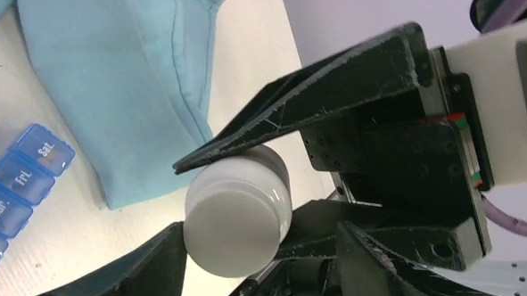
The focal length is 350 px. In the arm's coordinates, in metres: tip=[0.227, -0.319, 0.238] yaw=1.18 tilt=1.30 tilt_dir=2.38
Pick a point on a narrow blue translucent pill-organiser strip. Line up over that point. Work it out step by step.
Narrow blue translucent pill-organiser strip: at (18, 183)
Where the gripper would land: (43, 247)
Error right in the image ≈ -0.032 m
Error up in the image ≈ 0.044 m
Image right, in the arm's axes = (cos(yaw), sin(yaw)) = (cos(1.18), sin(1.18)) = (0.381, 0.925)
Image up, in the arm's axes = (-sin(yaw), cos(yaw)) = (-0.925, 0.381)
Move = error right * image right + error up * image up = -0.032 * (0.381, 0.925) + 0.044 * (-0.925, 0.381) = (-0.053, -0.013) m
New position = tip + move = (0.227, -0.319) + (-0.053, -0.013) = (0.174, -0.332) m
Length of the move = sqrt((-0.053)^2 + (-0.013)^2) = 0.055 m
Lined up to begin with (within 0.02 m)? 0.055 >= 0.02, so no
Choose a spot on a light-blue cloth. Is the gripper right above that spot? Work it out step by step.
Light-blue cloth: at (119, 40)
Where the gripper would land: (43, 247)
Error right in the image ≈ 0.019 m
Error up in the image ≈ 0.181 m
Image right, in the arm's axes = (cos(yaw), sin(yaw)) = (cos(1.18), sin(1.18)) = (0.381, 0.925)
Image up, in the arm's axes = (-sin(yaw), cos(yaw)) = (-0.925, 0.381)
Move = error right * image right + error up * image up = 0.019 * (0.381, 0.925) + 0.181 * (-0.925, 0.381) = (-0.160, 0.087) m
New position = tip + move = (0.227, -0.319) + (-0.160, 0.087) = (0.067, -0.232) m
Length of the move = sqrt((-0.160)^2 + 0.087^2) = 0.182 m
Lined up (within 0.02 m)? 0.182 >= 0.02, so no
